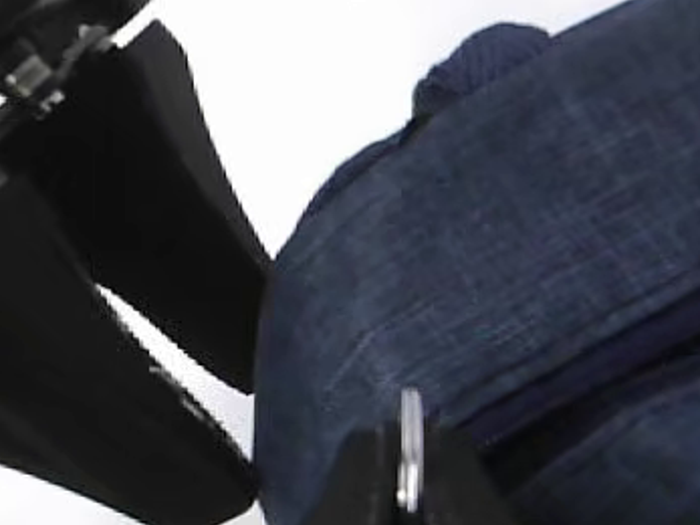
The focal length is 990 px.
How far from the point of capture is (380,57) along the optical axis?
496mm

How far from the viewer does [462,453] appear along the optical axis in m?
0.106

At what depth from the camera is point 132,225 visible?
202 mm

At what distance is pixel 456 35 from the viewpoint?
49.2cm

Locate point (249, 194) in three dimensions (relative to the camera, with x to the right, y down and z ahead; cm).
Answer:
(-4.7, -3.1, 46.3)

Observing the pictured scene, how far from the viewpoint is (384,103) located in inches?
18.74

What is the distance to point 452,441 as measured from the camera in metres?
0.109

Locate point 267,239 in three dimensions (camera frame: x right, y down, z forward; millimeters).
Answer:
(-37, -10, 445)

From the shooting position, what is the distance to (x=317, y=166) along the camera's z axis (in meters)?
0.463

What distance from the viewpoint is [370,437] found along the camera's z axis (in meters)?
0.111

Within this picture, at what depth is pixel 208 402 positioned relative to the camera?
0.397 m
